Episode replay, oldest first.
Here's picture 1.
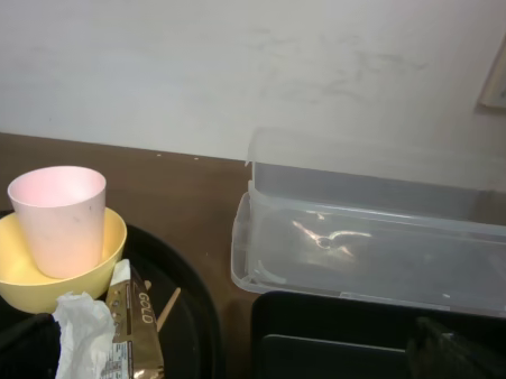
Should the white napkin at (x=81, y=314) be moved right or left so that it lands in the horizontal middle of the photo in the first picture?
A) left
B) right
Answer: B
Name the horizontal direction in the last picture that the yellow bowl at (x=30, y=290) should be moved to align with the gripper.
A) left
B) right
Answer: B
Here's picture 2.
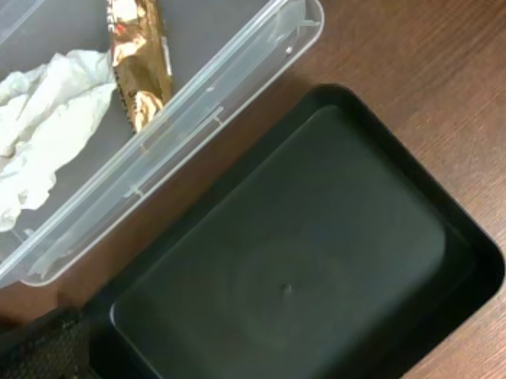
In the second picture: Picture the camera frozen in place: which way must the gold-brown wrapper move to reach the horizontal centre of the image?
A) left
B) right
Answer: B
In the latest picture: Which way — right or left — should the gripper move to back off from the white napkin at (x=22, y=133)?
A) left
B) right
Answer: B
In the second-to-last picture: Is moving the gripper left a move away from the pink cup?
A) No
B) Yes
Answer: A
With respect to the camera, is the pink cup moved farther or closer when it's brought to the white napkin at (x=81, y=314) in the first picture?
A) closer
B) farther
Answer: A
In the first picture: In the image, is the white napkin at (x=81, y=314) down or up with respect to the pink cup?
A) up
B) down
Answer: B
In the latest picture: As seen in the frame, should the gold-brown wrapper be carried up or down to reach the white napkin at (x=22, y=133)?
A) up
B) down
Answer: B
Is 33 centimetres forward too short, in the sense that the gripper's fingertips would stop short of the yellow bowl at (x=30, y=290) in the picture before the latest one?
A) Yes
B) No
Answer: B
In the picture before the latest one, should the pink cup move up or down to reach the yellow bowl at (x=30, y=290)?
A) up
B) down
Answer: B
